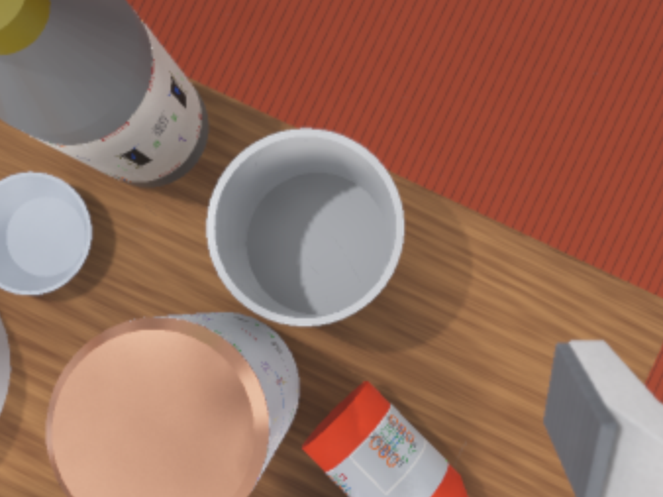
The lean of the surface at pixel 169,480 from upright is 90°.
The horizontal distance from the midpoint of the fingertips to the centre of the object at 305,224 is 4.4 centimetres.
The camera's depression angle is 84°.
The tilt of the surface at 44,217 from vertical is 90°.
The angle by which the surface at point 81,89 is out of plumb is 31°.
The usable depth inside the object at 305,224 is 6.8 centimetres.
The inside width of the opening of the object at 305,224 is 7.0 centimetres.
